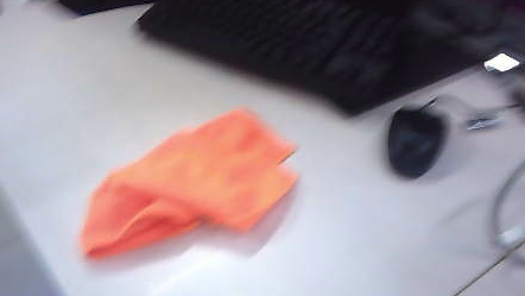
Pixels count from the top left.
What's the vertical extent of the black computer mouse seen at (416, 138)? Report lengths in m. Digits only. 0.034
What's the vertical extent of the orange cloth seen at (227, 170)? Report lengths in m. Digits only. 0.040
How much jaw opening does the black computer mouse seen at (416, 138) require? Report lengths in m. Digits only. 0.057
